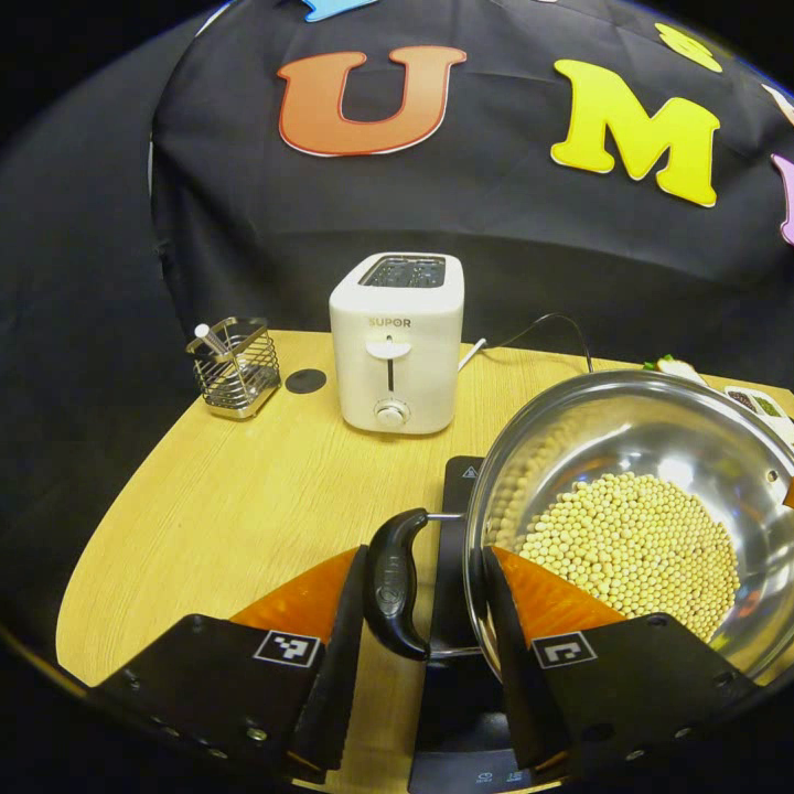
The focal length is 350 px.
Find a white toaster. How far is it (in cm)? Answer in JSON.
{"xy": [398, 299], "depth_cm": 26.4}
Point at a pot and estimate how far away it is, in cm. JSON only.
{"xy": [643, 422], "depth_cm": 21.3}
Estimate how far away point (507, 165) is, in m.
0.413
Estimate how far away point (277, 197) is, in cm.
43.1
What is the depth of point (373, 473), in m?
0.300
